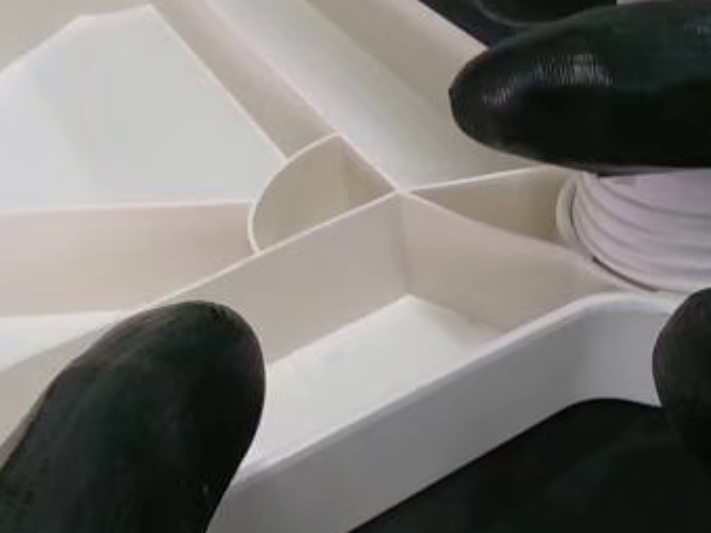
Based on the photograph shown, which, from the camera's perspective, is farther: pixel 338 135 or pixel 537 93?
pixel 338 135

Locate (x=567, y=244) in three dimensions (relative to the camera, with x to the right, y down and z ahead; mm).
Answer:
(46, -5, 185)

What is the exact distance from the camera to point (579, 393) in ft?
0.621

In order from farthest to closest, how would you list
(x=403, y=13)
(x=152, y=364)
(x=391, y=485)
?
(x=403, y=13)
(x=391, y=485)
(x=152, y=364)

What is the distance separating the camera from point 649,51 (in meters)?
0.121

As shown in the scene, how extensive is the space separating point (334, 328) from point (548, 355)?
0.199 feet

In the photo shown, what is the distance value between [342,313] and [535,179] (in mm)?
57

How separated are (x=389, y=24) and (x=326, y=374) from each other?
137 millimetres

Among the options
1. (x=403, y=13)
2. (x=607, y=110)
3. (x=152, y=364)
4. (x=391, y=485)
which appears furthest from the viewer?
(x=403, y=13)

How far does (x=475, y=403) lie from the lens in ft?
0.565

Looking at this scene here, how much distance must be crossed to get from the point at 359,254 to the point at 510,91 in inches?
3.25

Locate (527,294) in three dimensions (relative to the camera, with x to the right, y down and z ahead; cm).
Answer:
(3.9, 0.7, 19.5)

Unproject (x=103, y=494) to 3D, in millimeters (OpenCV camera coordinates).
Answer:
(-18, 17, 64)

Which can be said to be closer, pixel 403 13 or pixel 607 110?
pixel 607 110

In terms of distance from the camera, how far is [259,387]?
0.336ft

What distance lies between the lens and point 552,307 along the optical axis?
19.2cm

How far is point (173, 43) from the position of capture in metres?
0.343

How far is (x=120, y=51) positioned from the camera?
34.5 cm

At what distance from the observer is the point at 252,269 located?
0.192 metres

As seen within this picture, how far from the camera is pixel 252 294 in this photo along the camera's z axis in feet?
0.644

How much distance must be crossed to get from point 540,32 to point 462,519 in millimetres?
99

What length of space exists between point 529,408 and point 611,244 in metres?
0.039

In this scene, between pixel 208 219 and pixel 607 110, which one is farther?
pixel 208 219
